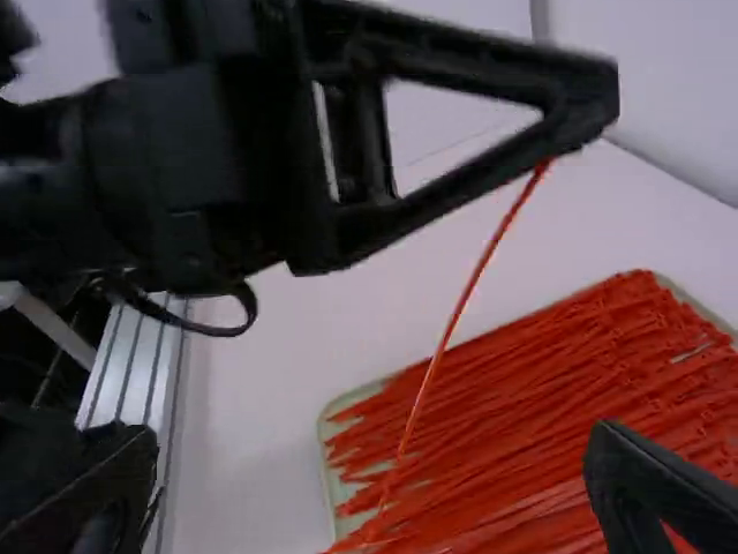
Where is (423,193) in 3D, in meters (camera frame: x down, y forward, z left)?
(-0.022, 0.110, -0.013)

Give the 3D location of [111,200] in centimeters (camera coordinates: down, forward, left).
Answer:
(-2.2, 11.8, 6.8)

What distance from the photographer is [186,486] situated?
1.481ft

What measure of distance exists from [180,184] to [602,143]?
690 mm

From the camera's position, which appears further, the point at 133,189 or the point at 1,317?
the point at 1,317

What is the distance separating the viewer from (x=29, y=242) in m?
0.129

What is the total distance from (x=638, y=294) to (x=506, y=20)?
1.615 ft

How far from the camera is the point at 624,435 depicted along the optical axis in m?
0.082

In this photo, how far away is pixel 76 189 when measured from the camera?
0.385ft

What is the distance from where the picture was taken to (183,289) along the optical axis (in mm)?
100

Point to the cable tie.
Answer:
(458, 312)

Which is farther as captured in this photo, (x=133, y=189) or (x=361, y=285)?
(x=361, y=285)

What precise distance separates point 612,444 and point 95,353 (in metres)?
1.282

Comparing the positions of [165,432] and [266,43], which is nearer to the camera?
[266,43]

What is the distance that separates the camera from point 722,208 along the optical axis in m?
0.489

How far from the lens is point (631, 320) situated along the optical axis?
0.414 metres

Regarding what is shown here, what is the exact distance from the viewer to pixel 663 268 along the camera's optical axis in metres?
0.456

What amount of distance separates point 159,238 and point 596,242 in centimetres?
51.4
